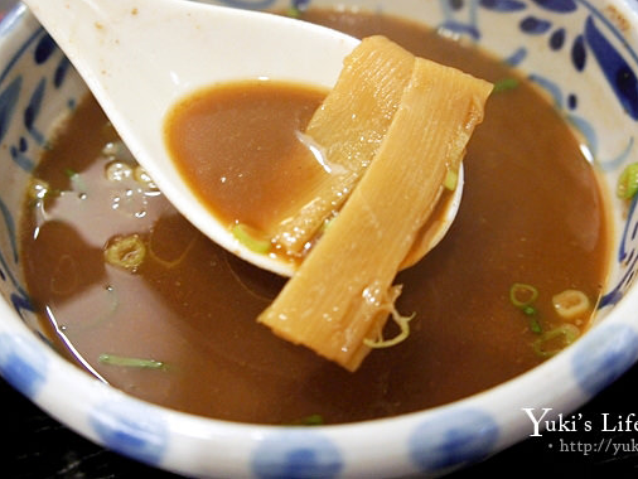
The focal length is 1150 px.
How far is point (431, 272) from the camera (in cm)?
22.0
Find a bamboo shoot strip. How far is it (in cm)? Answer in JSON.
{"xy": [380, 219], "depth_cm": 19.5}
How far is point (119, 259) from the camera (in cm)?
22.4
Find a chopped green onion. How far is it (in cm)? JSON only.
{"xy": [131, 362], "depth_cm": 20.9}
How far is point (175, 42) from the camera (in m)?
0.235
